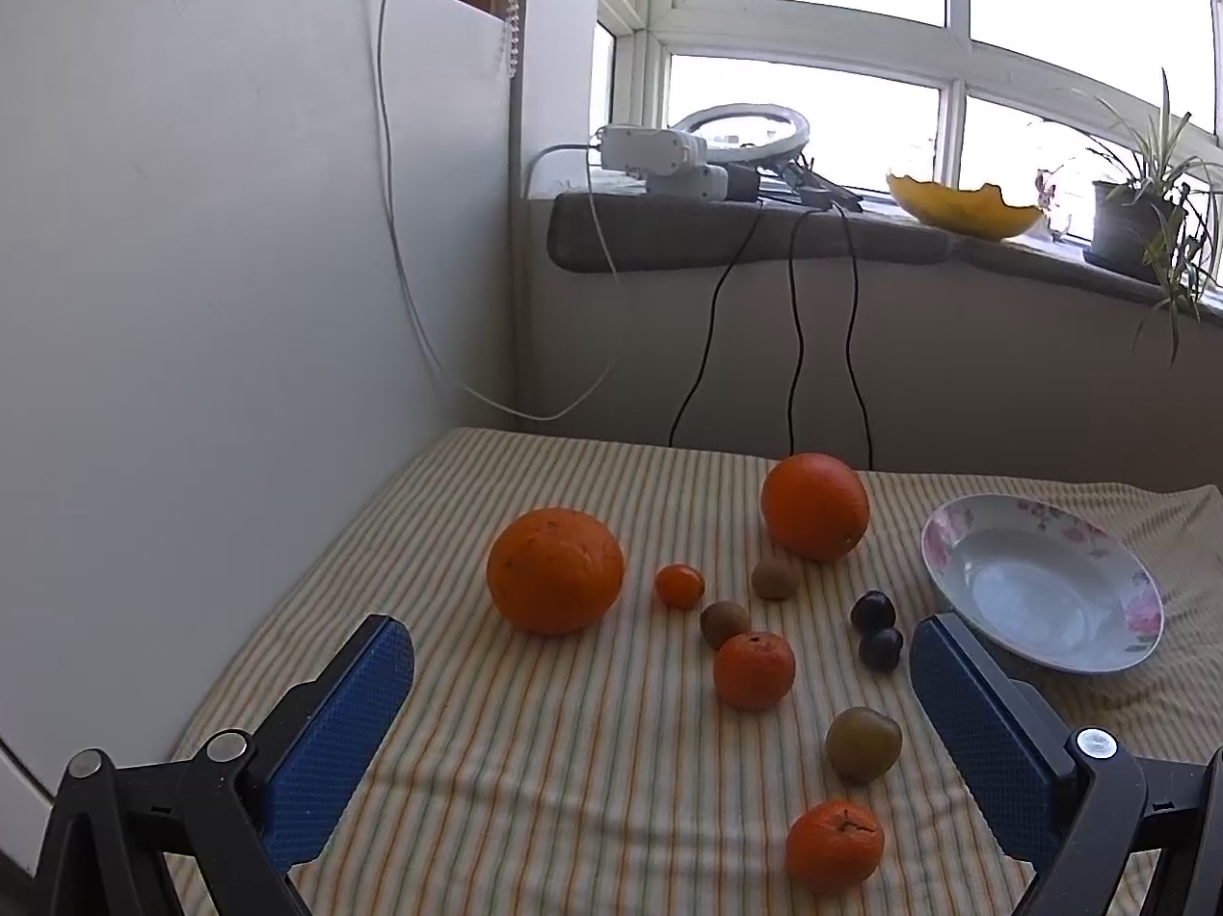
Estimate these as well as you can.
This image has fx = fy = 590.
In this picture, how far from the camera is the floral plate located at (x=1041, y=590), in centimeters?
roughly 32.3 centimeters

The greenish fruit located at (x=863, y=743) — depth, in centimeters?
roughly 21.2 centimeters

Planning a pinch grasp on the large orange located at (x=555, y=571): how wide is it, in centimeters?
roughly 7.1 centimeters

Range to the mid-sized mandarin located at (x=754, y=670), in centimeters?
roughly 24.7 centimeters

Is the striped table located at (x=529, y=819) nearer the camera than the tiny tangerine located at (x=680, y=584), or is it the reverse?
the striped table

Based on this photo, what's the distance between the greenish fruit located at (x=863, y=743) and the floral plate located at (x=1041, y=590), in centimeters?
roughly 20.1 centimeters

